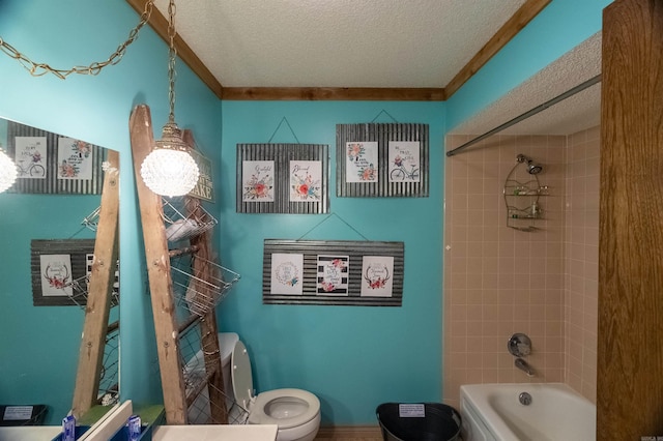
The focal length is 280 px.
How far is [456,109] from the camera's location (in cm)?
189

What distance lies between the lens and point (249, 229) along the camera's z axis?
6.88 ft

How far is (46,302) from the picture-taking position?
2.57 ft

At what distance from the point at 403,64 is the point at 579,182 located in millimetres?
1469

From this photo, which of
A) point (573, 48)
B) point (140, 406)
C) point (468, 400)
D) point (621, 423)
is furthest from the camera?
point (468, 400)

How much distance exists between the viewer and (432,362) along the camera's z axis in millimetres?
2080

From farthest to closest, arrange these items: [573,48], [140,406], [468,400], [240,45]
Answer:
[468,400]
[240,45]
[140,406]
[573,48]

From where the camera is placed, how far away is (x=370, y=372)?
209 cm

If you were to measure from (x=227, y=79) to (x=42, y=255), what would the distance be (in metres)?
1.56

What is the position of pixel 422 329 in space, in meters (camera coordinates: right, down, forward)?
(0.67, 0.80, 2.08)

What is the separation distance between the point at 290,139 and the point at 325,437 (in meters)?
2.19

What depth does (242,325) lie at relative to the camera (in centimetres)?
210

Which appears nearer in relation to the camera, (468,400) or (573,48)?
(573,48)

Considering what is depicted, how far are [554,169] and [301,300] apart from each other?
2.07 meters

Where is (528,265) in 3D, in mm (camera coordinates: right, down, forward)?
(1434, 327, 2059)

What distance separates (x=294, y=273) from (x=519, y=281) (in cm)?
163

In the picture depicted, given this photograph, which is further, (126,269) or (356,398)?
(356,398)

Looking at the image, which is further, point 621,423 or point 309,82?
point 309,82

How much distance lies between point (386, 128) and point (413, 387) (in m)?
1.90

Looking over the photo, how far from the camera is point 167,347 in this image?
114 cm

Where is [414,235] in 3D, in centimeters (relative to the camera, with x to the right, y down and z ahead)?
(61, 11, 208)

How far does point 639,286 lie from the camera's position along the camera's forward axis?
53 centimetres

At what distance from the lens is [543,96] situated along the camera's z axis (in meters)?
1.36
